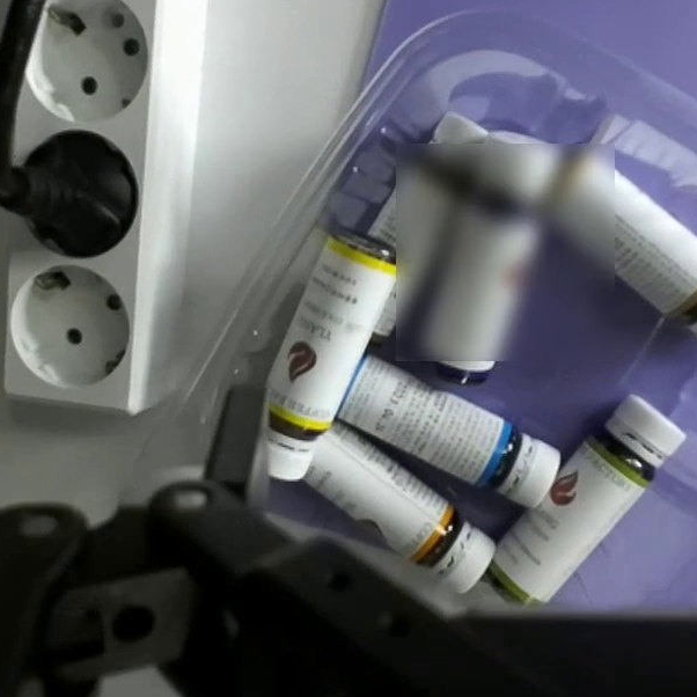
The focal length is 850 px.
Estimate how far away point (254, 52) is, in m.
0.29
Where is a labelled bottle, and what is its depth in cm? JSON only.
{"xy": [422, 419], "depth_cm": 27.6}
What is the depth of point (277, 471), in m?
0.27
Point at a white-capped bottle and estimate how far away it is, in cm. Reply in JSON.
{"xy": [674, 269], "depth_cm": 25.8}
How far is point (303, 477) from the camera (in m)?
0.29
